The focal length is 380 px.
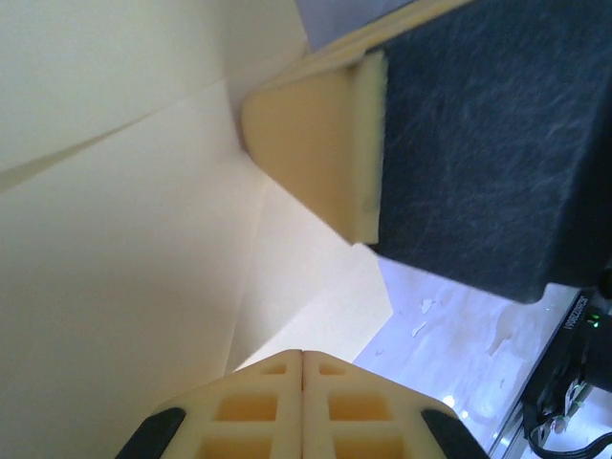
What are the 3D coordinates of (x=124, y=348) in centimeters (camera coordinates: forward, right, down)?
(7.9, -3.7, 2.4)

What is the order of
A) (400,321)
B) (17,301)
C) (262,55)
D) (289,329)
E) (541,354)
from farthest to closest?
(541,354)
(400,321)
(289,329)
(262,55)
(17,301)

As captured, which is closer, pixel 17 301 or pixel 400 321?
pixel 17 301

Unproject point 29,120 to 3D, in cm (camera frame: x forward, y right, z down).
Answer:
(6.2, -4.5, -1.9)

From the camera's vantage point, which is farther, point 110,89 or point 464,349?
point 464,349

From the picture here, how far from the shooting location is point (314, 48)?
97 mm

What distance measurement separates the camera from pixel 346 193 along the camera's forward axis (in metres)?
0.06

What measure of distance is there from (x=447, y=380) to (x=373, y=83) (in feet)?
0.56

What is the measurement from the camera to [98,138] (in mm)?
69

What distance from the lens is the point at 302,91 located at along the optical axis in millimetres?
63

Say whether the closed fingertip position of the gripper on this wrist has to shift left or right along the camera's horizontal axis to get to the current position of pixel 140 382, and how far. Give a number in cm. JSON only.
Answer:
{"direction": "left", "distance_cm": 3.6}

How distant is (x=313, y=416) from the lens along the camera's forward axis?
2.48 inches

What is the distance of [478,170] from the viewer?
0.188 feet

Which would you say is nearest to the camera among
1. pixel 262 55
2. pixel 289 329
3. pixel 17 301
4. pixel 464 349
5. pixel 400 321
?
pixel 17 301

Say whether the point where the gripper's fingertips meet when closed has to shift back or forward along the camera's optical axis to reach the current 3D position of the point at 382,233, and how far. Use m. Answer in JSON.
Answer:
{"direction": "back", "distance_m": 0.027}

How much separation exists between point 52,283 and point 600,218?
98mm

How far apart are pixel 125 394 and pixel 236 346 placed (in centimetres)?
2.8

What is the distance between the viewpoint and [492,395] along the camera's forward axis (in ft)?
0.76

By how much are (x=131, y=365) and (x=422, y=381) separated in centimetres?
13.1

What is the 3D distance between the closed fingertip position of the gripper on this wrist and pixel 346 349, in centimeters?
3.8

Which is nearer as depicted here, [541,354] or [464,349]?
[464,349]

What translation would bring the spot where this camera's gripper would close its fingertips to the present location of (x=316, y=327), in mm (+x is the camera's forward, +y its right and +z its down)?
(23, 5, -5)

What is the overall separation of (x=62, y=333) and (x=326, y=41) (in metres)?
0.09

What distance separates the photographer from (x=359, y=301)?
12.8 cm

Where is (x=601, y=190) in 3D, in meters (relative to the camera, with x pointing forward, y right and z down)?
(0.062, 0.050, -0.007)

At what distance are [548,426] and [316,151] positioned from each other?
32.9 centimetres

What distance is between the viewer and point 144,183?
7.6 centimetres
